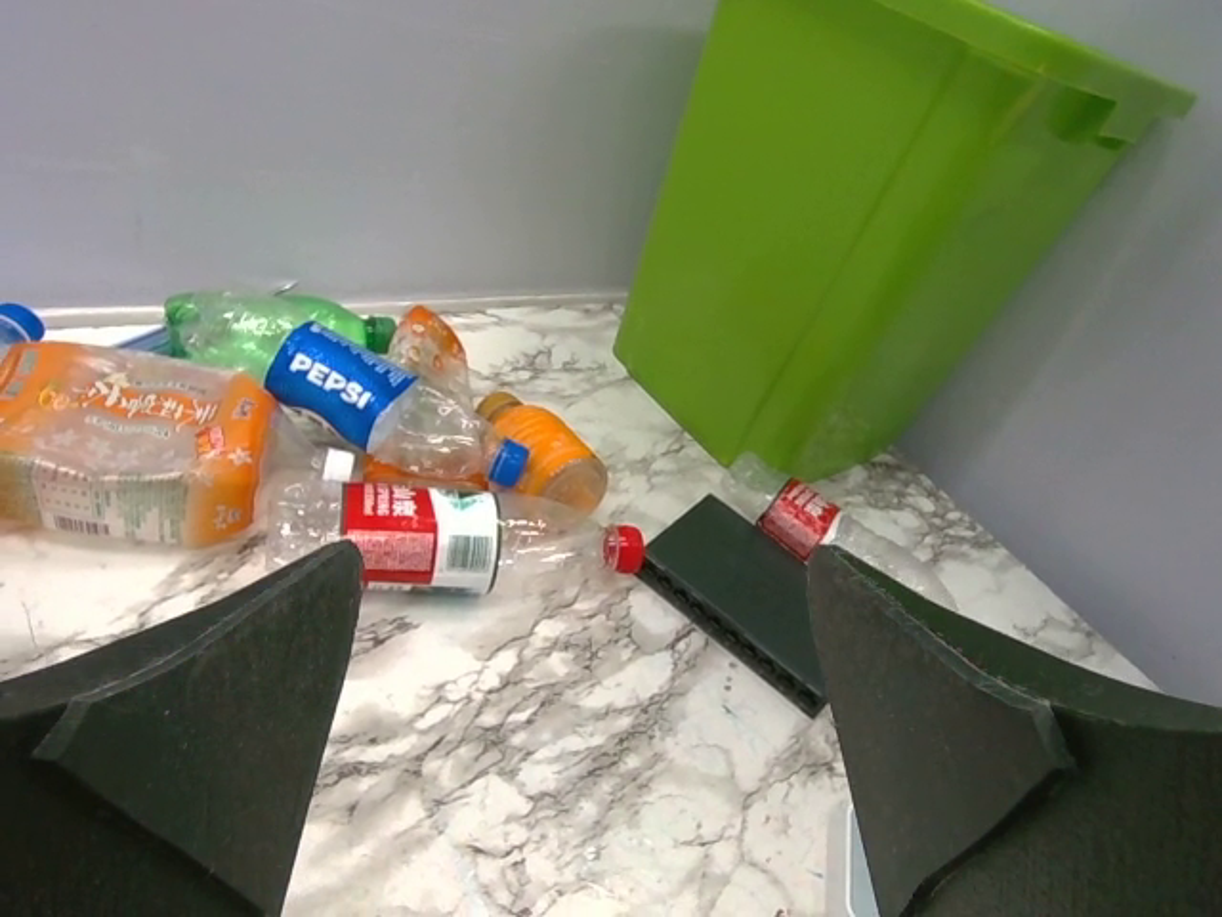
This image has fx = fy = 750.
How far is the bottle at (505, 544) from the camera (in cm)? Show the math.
True span ≈ 22.6 cm
Edges: (270, 527), (642, 554)
Span in pixels = √((642 − 270)² + (554 − 527)²) = 373 px
Distance from the camera = focal length × true span / span in pixels = 750 × 22.6 / 373 = 45.4 cm
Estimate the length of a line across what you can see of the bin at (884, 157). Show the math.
True span ≈ 33.0 cm
Edges: (704, 53), (994, 312)
Span in pixels = √((994 − 704)² + (312 − 53)²) = 389 px
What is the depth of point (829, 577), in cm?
13.4
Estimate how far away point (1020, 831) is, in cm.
7.1
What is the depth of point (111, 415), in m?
0.413
